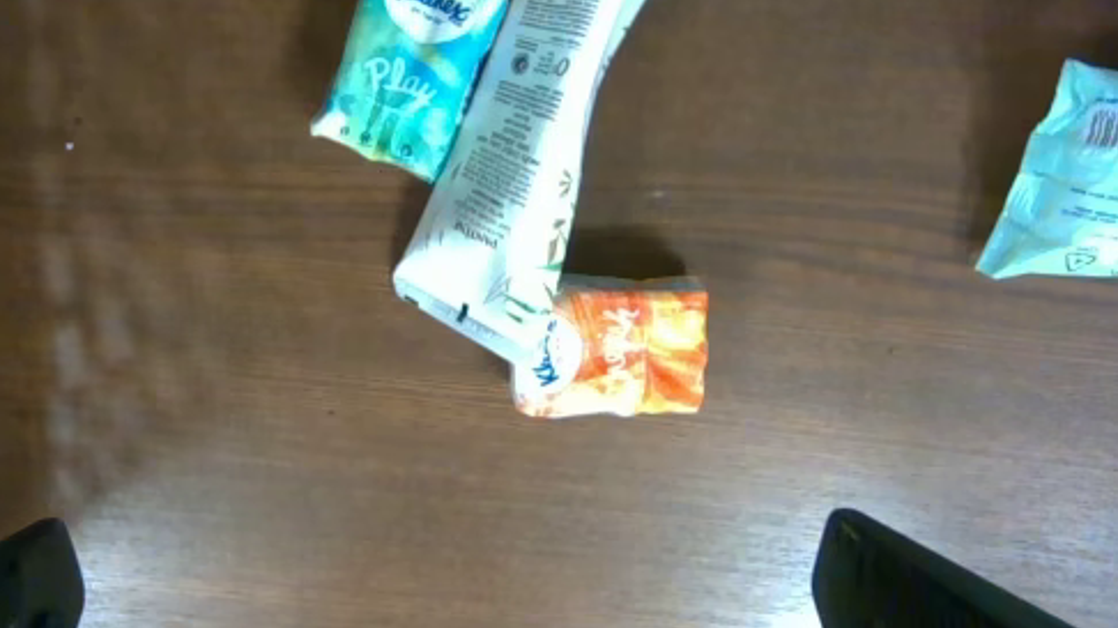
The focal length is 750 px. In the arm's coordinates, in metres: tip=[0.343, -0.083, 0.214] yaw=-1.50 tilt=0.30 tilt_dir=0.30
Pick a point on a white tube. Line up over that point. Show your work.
White tube: pixel (479, 267)
Spot straight below the gripper: (485, 304)
Gap right in the image ≈ -0.003 m
Gap up in the image ≈ 0.014 m
Image right, in the arm's axes = (cos(yaw), sin(yaw)) = (cos(-1.50), sin(-1.50)) = (0.071, -0.997)
Image up, in the arm's axes = (-sin(yaw), cos(yaw)) = (0.997, 0.071)
Move = gap right * image right + gap up * image up = -0.003 * (0.071, -0.997) + 0.014 * (0.997, 0.071) = (0.014, 0.004) m
New position = tip + move = (0.343, -0.083) + (0.014, 0.004) = (0.357, -0.079) m
Length of the move = sqrt(0.014^2 + 0.004^2) = 0.015 m
Lined up before the move (within 0.02 m)? 0.015 < 0.02, so yes
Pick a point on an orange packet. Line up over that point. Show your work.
Orange packet: pixel (622, 348)
Spot straight below the gripper: (485, 304)
Gap right in the image ≈ 0.053 m
Gap up in the image ≈ -0.018 m
Image right, in the arm's axes = (cos(yaw), sin(yaw)) = (cos(-1.50), sin(-1.50)) = (0.071, -0.997)
Image up, in the arm's axes = (-sin(yaw), cos(yaw)) = (0.997, 0.071)
Move = gap right * image right + gap up * image up = 0.053 * (0.071, -0.997) + (-0.018) * (0.997, 0.071) = (-0.014, -0.054) m
New position = tip + move = (0.343, -0.083) + (-0.014, -0.054) = (0.329, -0.137) m
Length of the move = sqrt((-0.014)^2 + (-0.054)^2) = 0.056 m
Lined up before the move (within 0.02 m)? 0.056 >= 0.02, so no
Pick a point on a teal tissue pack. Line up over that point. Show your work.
Teal tissue pack: pixel (429, 17)
Spot straight below the gripper: (485, 304)
Gap right in the image ≈ -0.023 m
Gap up in the image ≈ 0.104 m
Image right, in the arm's axes = (cos(yaw), sin(yaw)) = (cos(-1.50), sin(-1.50)) = (0.071, -0.997)
Image up, in the arm's axes = (-sin(yaw), cos(yaw)) = (0.997, 0.071)
Move = gap right * image right + gap up * image up = -0.023 * (0.071, -0.997) + 0.104 * (0.997, 0.071) = (0.102, 0.030) m
New position = tip + move = (0.343, -0.083) + (0.102, 0.030) = (0.445, -0.053) m
Length of the move = sqrt(0.102^2 + 0.030^2) = 0.106 m
Lined up before the move (within 0.02 m)? 0.106 >= 0.02, so no
